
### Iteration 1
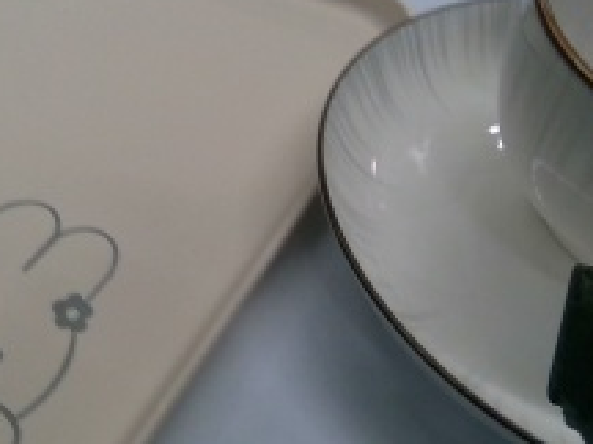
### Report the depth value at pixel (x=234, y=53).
24.4 centimeters.

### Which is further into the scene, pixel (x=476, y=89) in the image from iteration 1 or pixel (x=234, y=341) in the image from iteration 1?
Pixel (x=476, y=89) in the image from iteration 1.


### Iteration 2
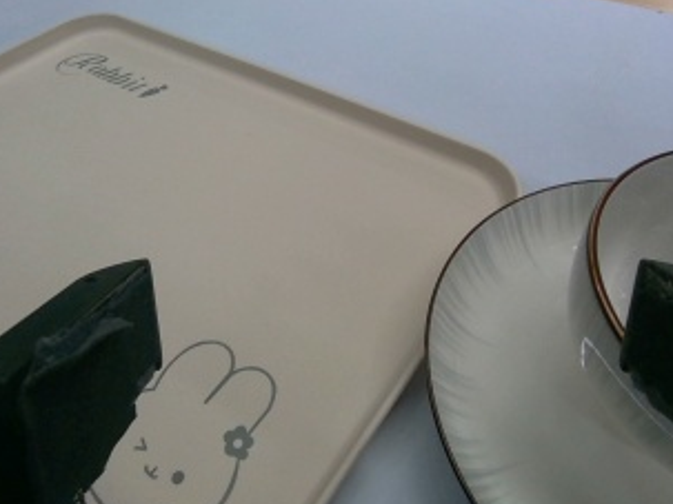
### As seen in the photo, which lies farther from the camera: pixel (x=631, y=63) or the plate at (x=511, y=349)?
Pixel (x=631, y=63).

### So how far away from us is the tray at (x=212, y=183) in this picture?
27.3 centimeters.


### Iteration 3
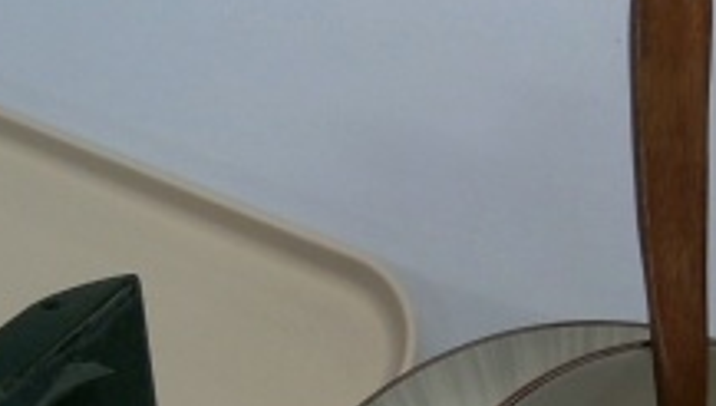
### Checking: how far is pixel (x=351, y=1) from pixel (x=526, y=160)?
12.1 centimeters.

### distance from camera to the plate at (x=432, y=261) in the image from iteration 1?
18.1 centimeters.


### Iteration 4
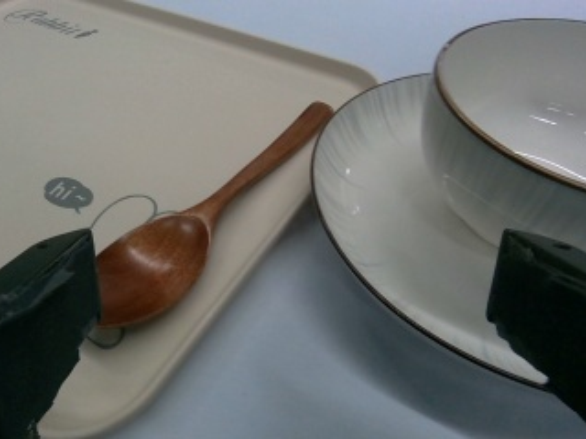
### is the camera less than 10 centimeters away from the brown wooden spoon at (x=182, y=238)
No.

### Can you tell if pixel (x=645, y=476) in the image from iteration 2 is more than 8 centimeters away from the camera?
Yes.

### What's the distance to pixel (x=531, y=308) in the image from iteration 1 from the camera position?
17.7 centimeters.

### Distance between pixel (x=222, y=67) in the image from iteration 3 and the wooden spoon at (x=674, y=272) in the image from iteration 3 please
23.3 centimeters.

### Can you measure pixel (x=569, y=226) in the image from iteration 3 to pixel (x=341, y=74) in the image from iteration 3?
11.8 centimeters.

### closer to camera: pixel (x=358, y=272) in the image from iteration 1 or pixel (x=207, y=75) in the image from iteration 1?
Pixel (x=358, y=272) in the image from iteration 1.

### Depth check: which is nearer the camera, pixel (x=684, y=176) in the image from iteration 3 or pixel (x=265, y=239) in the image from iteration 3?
Pixel (x=684, y=176) in the image from iteration 3.

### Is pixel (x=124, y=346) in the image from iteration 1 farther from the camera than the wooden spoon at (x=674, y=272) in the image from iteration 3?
Yes.

